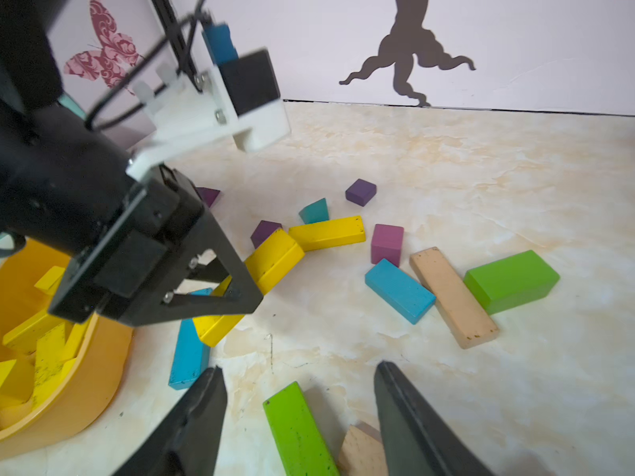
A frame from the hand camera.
What depth would a depth sensor at the camera report for the green block at <295, 432>, in centimetres? -> Its depth is about 18.6 centimeters.
Range to the orange-yellow tray at <64, 408>, in centimetres? -> Close to 19.5 centimeters.
Is the surface at <524, 244> less than 19 centimeters from the camera? -> No
depth of the surface at <500, 19>
In centimetres, please. -> The surface at <500, 19> sits about 42.8 centimeters away.
Kindly provide the distance between the surface at <500, 19> and the orange-yellow tray at <64, 408>. In centimetres, please. -> They're about 69.2 centimeters apart.
camera distance: the surface at <316, 68> less than the surface at <387, 192>? -> No
